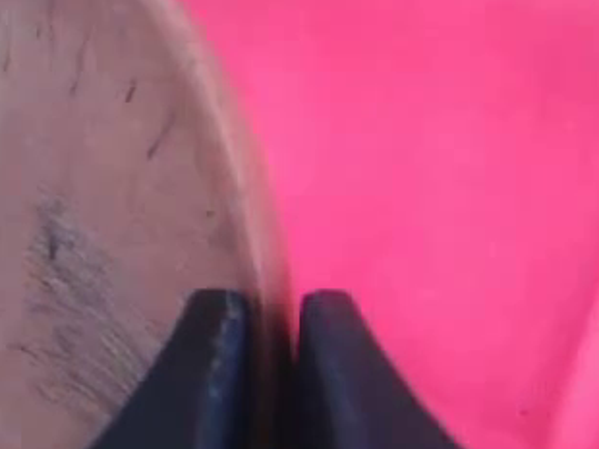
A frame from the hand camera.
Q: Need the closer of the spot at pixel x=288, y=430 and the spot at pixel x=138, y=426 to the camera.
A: The spot at pixel x=138, y=426
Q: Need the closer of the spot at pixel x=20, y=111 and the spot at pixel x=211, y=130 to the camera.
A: The spot at pixel x=211, y=130
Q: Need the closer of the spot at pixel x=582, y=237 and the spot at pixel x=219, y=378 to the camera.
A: The spot at pixel x=219, y=378
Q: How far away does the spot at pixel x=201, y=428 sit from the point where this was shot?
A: 8.7 cm
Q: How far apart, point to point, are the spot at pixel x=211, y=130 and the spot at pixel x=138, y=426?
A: 5.0 cm
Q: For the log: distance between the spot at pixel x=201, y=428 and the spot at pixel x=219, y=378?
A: 0.9 cm
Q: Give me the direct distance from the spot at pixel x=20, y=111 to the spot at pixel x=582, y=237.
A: 16.6 cm
